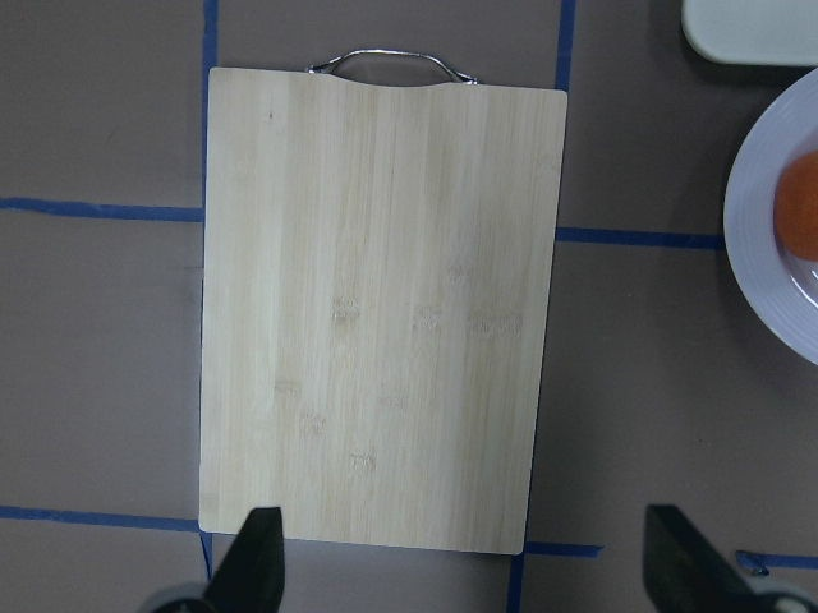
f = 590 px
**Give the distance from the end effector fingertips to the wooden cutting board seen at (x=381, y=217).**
Approx. 0.280 meters.

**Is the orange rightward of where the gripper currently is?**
Yes.

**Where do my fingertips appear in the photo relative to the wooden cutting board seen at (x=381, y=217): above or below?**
Below.

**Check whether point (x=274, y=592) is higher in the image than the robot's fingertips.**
No.

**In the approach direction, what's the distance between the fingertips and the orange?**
Approx. 0.233 meters.

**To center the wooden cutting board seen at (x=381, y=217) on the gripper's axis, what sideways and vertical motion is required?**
Left: 0.036 meters, up: 0.092 meters.

